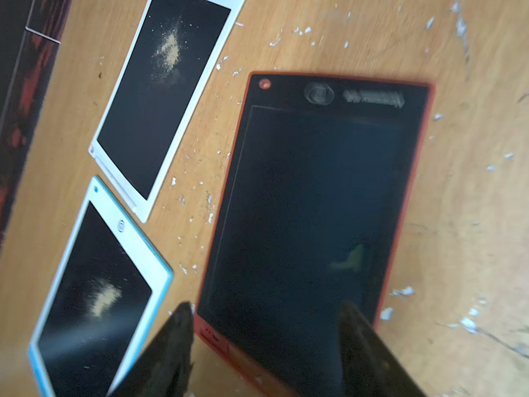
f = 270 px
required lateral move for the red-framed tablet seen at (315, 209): right
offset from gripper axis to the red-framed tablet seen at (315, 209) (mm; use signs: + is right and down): (40, 27)
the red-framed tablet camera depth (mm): 191
